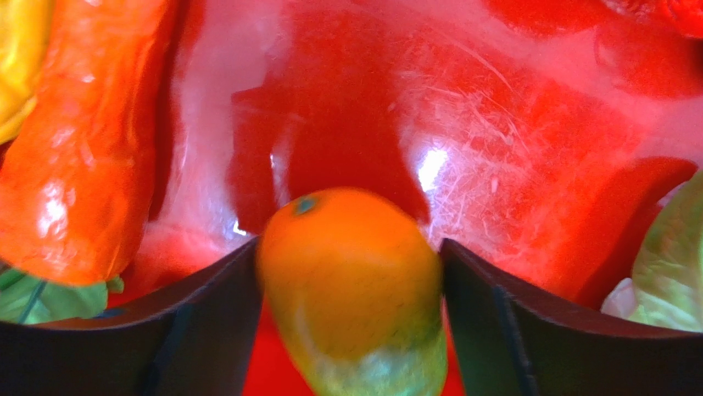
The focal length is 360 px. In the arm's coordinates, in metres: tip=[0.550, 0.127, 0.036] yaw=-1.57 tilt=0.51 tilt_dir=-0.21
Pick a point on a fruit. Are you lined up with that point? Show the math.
Fruit: at (351, 289)
Where the gripper would land: (354, 246)
Offset right in the picture ~ -0.006 m
Offset up in the picture ~ 0.007 m (measured parallel to the ground, though from here the point appears below the landing spot)
Picture right, in the arm's axes = (cos(yaw), sin(yaw)) = (cos(-1.57), sin(-1.57)) = (0.001, -1.000)
Picture up, in the arm's axes = (-sin(yaw), cos(yaw)) = (1.000, 0.001)
Move = offset right * picture right + offset up * picture up = -0.006 * (0.001, -1.000) + 0.007 * (1.000, 0.001) = (0.007, 0.006) m
Goal = tip + move = (0.550, 0.127) + (0.007, 0.006) = (0.557, 0.133) m
Distance to move = sqrt(0.007**2 + 0.006**2) = 0.009 m
Lined up (within 0.02 m)? 0.009 < 0.02, so yes
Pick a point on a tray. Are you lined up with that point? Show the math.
Tray: at (512, 124)
Where the gripper would land: (354, 246)
Offset right in the picture ~ 0.066 m
Offset up in the picture ~ 0.049 m
Picture right, in the arm's axes = (cos(yaw), sin(yaw)) = (cos(-1.57), sin(-1.57)) = (0.001, -1.000)
Picture up, in the arm's axes = (-sin(yaw), cos(yaw)) = (1.000, 0.001)
Move = offset right * picture right + offset up * picture up = 0.066 * (0.001, -1.000) + 0.049 * (1.000, 0.001) = (0.049, -0.066) m
Goal = tip + move = (0.550, 0.127) + (0.049, -0.066) = (0.599, 0.061) m
Distance to move = sqrt(0.049**2 + (-0.066)**2) = 0.082 m
Lined up (within 0.02 m)? 0.082 >= 0.02, so no
